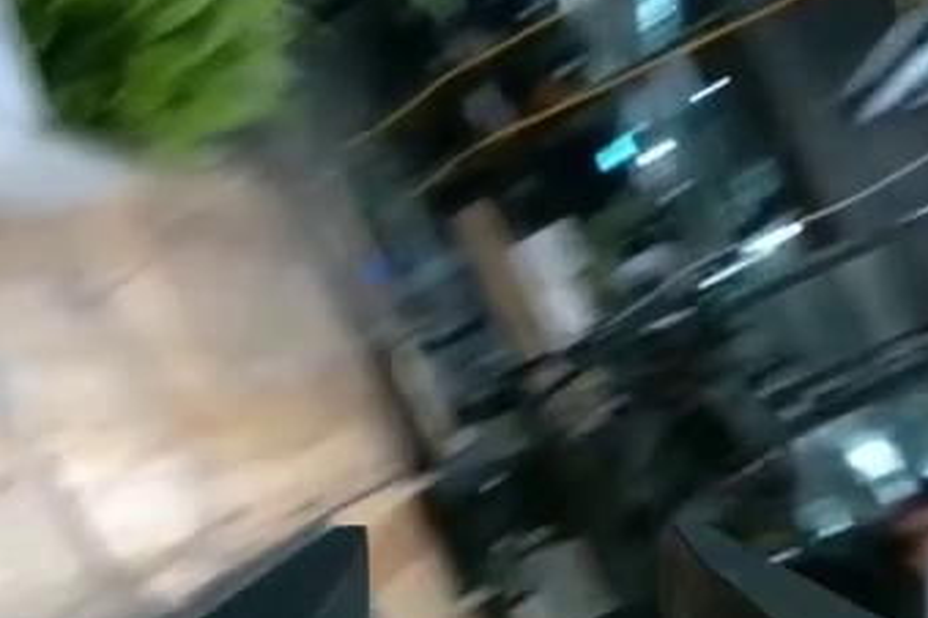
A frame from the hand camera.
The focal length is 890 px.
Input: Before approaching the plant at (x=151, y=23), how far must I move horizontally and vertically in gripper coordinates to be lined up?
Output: left: 0.125 metres, then up: 0.081 metres
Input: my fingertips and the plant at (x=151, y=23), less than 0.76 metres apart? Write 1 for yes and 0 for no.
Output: 1
